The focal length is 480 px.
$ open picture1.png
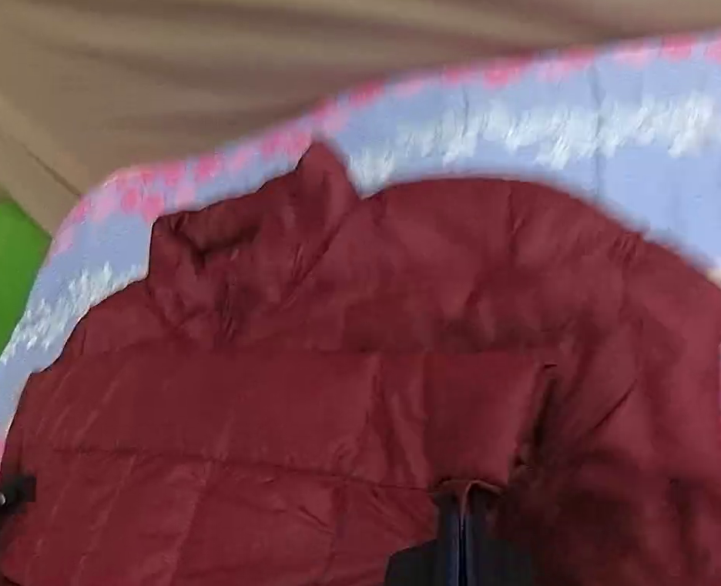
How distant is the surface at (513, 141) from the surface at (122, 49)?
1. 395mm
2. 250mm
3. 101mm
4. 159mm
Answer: 1.
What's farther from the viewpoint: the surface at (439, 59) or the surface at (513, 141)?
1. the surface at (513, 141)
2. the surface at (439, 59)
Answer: 2.
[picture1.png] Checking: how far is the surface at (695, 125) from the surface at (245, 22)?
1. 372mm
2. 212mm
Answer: 1.
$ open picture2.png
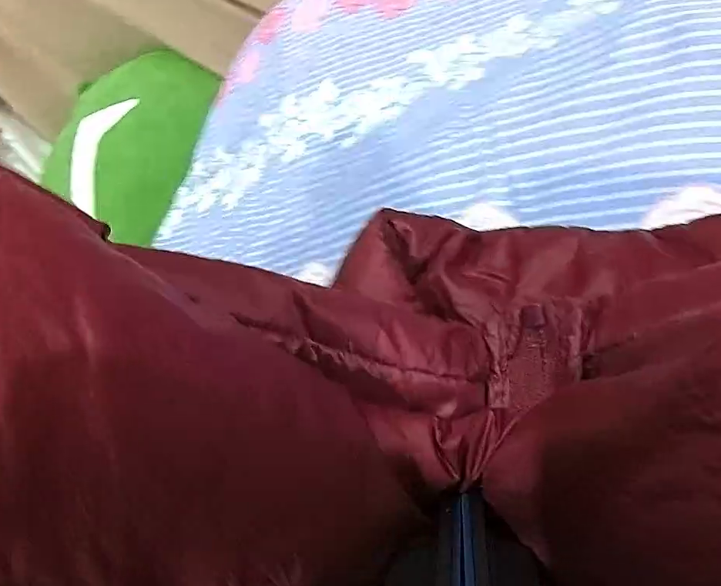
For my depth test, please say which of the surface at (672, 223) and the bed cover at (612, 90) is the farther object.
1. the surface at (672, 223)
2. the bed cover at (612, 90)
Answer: 2.
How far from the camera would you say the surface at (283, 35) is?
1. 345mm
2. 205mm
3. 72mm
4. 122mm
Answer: 1.
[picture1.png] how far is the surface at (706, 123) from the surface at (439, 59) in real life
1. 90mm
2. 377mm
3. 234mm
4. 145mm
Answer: 3.
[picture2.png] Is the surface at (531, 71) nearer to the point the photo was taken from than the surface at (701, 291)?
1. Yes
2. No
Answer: 2.
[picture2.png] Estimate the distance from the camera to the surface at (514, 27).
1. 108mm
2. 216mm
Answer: 2.
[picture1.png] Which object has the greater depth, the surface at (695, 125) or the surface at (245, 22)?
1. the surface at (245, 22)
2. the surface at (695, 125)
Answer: 1.
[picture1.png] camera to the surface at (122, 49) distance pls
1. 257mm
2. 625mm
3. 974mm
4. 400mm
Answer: 4.
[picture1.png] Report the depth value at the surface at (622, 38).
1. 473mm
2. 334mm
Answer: 2.
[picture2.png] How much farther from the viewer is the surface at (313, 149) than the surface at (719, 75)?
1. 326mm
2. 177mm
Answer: 2.
